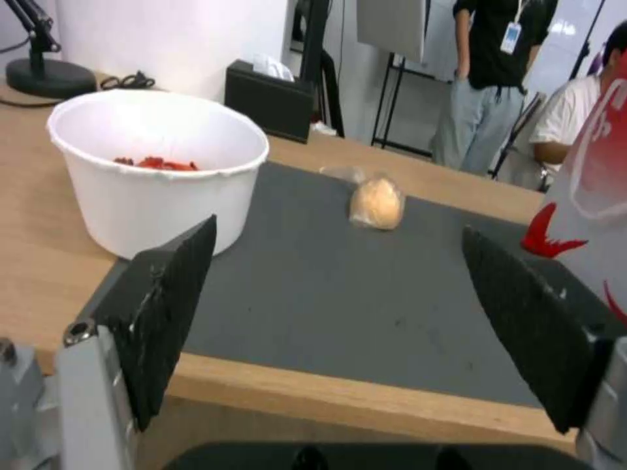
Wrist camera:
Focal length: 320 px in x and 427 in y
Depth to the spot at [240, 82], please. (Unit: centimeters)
roughly 68.8 cm

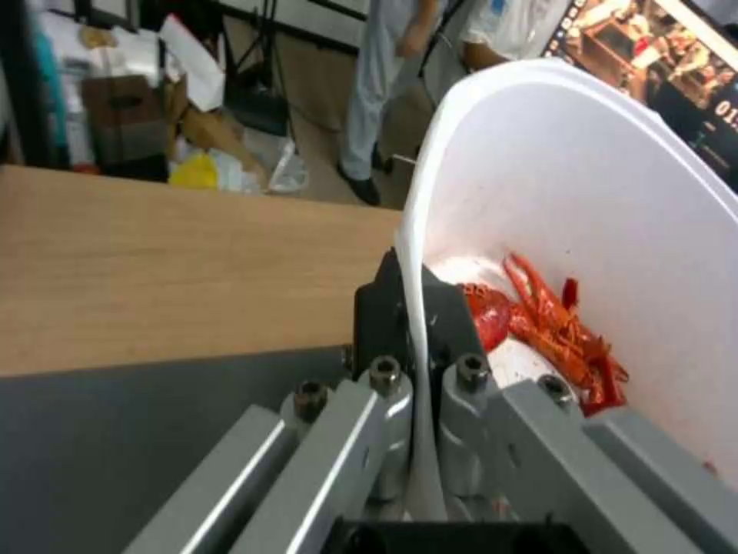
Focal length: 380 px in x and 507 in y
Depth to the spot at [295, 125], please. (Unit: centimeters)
roughly 227.0 cm

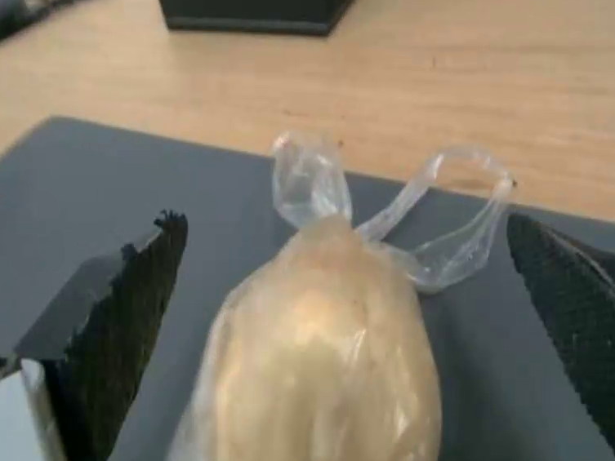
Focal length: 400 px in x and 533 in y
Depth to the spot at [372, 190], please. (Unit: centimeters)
roughly 20.9 cm

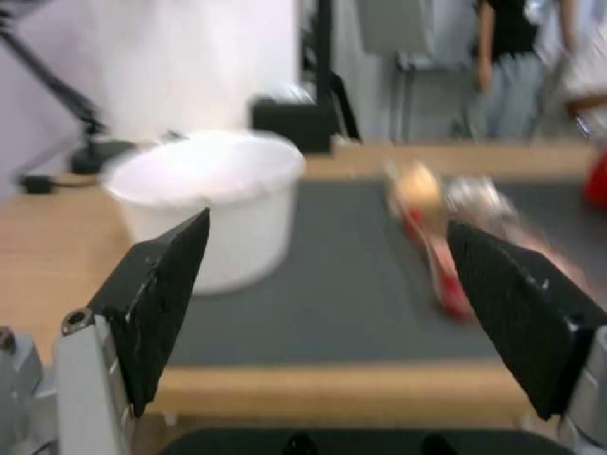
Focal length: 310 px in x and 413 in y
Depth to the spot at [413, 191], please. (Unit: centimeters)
roughly 46.9 cm

